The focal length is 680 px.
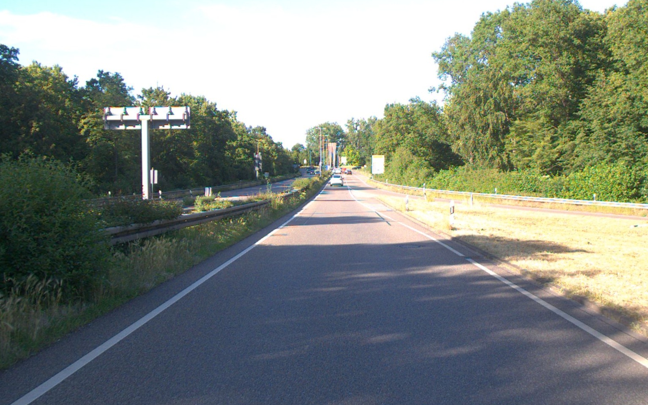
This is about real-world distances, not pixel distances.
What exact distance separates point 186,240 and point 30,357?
337 inches

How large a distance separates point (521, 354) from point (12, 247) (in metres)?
5.54

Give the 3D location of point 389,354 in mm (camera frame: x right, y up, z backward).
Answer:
(602, -1335, -6320)

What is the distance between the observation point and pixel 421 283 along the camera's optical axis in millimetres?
10892

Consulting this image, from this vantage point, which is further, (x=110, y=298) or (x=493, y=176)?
(x=493, y=176)

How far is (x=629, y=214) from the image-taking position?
45.4 m

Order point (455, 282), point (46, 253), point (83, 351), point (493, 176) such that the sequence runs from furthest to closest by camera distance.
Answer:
point (493, 176) > point (455, 282) > point (46, 253) > point (83, 351)

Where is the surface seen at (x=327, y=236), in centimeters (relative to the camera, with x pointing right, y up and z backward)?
(11, -98, -2037)

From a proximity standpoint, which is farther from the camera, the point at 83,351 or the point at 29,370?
the point at 83,351

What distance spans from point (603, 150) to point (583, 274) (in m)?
61.2

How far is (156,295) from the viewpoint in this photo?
9.69 meters

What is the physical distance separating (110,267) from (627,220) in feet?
113

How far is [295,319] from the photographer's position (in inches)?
311

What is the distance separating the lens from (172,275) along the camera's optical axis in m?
11.6

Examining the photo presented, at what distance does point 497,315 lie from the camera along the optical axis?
323 inches

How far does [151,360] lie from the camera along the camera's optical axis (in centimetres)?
619

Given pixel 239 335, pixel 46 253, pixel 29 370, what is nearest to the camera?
pixel 29 370

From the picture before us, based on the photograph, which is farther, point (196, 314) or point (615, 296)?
point (615, 296)

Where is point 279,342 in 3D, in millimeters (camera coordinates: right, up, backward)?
(-433, -1307, -6761)

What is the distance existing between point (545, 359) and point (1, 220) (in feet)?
19.6

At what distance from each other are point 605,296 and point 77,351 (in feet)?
21.6

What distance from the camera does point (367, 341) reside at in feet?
22.6

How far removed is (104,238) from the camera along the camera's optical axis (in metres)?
9.45
